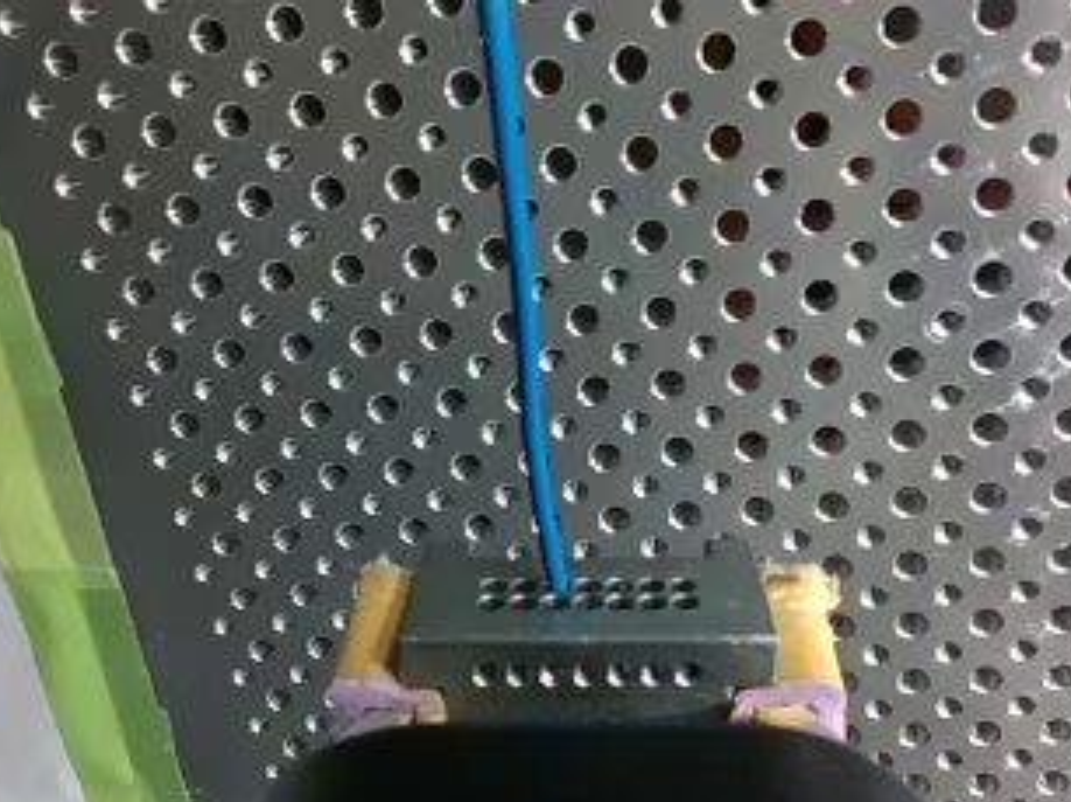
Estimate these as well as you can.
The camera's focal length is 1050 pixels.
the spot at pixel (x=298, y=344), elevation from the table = 0 cm
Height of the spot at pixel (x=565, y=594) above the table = 16 cm
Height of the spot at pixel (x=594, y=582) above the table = 16 cm
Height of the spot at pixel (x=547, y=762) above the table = 20 cm
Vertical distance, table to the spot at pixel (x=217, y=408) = 0 cm
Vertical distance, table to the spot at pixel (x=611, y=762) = 20 cm
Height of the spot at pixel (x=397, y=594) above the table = 16 cm
